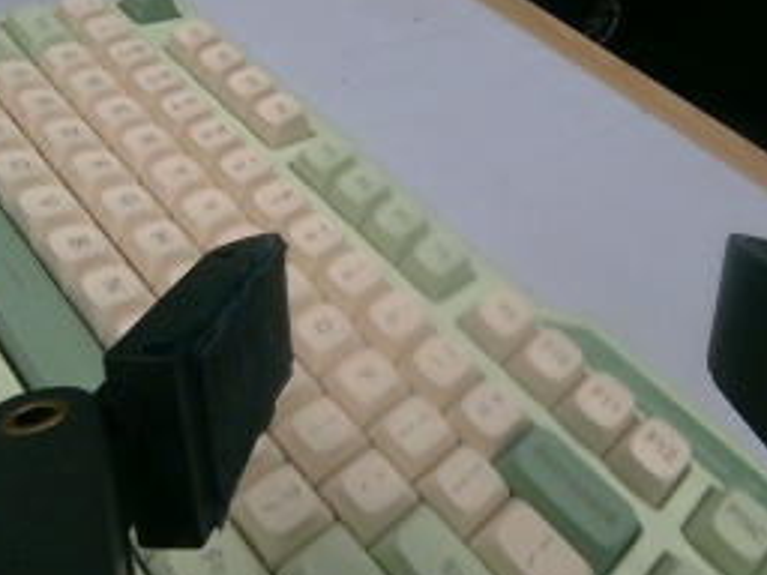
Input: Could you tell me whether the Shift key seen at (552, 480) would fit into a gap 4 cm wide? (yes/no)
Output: yes
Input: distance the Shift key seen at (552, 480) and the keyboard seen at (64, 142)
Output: Going straight from the Shift key seen at (552, 480) to the keyboard seen at (64, 142) covers 18.0 cm.
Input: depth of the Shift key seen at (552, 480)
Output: From where the picture was taken, the Shift key seen at (552, 480) is about 16.3 cm away.
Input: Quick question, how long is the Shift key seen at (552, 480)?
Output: From one end to the other, the Shift key seen at (552, 480) is roughly 3.5 cm.
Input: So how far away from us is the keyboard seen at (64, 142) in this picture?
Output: The camera sees the keyboard seen at (64, 142) at a depth of 20.6 cm.
